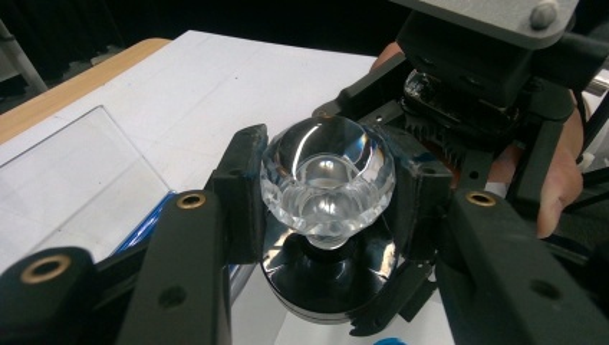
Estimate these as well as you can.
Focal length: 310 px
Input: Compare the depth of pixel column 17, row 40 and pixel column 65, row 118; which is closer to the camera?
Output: pixel column 65, row 118
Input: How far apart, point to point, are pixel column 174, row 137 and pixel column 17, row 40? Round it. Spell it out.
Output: one hundred eighty centimetres
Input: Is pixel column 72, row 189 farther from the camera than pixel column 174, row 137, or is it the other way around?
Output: pixel column 174, row 137
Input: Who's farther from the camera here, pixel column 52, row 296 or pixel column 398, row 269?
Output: pixel column 398, row 269
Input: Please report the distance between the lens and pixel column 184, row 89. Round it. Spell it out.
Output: forty-one centimetres
